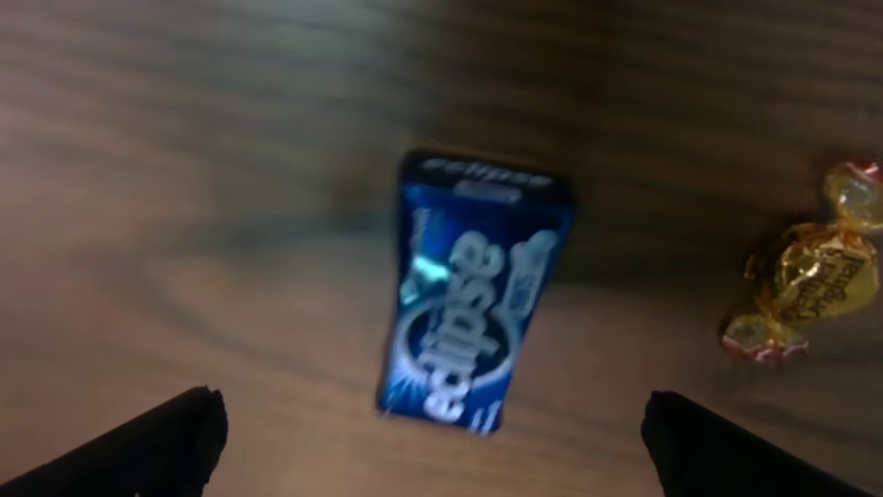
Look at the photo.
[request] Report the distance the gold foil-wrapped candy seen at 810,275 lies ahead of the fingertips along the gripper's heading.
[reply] Roughly 2 centimeters ahead of the tips.
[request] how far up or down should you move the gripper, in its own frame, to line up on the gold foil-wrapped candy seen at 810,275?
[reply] Go 2 centimeters up.
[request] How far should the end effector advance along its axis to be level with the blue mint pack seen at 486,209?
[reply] 2 centimeters forward.
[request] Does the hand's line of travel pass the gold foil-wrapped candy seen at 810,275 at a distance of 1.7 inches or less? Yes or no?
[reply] no
